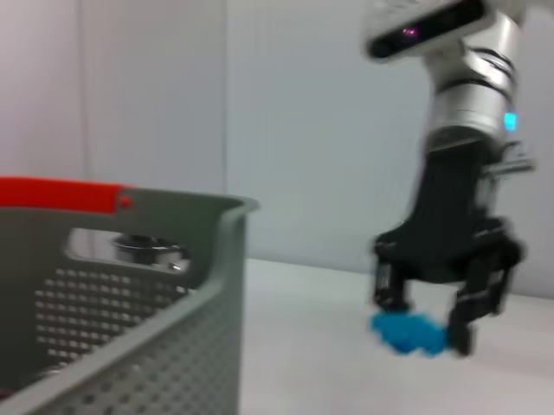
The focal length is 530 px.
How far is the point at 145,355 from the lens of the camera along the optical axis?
0.233 m

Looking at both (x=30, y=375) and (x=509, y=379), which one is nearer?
(x=30, y=375)

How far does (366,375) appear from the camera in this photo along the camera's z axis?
0.533 metres

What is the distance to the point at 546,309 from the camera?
74.1cm

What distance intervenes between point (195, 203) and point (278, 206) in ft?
1.822

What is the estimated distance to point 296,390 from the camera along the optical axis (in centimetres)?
49.9

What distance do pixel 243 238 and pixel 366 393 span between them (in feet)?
0.829

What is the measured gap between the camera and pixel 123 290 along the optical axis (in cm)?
42.1

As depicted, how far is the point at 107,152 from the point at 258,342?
28.8cm

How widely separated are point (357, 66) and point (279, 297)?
15.18 inches

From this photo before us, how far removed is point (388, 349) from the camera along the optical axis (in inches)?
23.38

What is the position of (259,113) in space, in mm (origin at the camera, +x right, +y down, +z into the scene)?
(-22, -170, 916)

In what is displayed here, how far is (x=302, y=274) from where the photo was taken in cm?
86.9

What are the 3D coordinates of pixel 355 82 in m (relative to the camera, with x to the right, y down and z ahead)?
(0.133, -0.206, 0.843)

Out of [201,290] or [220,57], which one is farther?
[220,57]

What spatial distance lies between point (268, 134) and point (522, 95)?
0.396 m

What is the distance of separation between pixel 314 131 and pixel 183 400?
2.176 feet

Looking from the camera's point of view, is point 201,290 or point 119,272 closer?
point 201,290

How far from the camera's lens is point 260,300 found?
2.431 feet

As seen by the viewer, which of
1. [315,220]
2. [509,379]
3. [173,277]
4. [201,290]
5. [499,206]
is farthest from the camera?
[315,220]

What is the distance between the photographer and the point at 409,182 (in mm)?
833

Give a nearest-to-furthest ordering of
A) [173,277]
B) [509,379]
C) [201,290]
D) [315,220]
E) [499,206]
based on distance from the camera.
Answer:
[201,290] < [173,277] < [509,379] < [499,206] < [315,220]

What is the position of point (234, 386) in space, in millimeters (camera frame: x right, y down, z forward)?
(-24, 114, 343)
